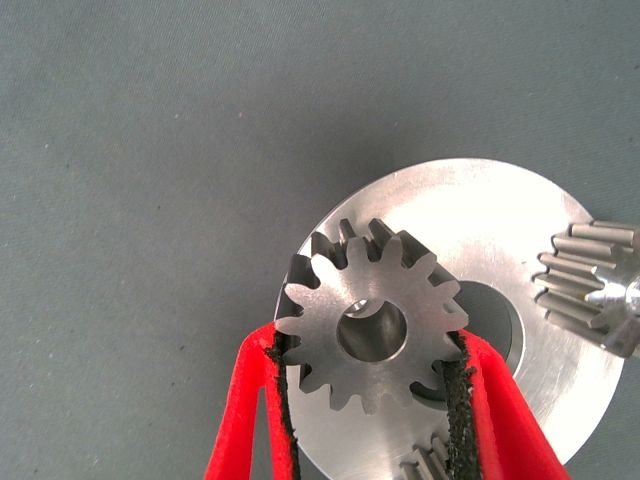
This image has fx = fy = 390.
**Question:** Depth reading at the disc located at (470,214) (cm)?
**Answer:** 13.4

**Question:** what is distance of the spot at pixel (298,368) to the camera
I need it in cm.
**Answer:** 12.9

**Question:** What depth does the camera see the spot at pixel (253,403) at (cm)?
**Answer:** 7.4

**Question:** Measure the straight-line distance from the disc located at (470,214) to the spot at pixel (51,195). I need it in cm.
**Answer:** 14.1

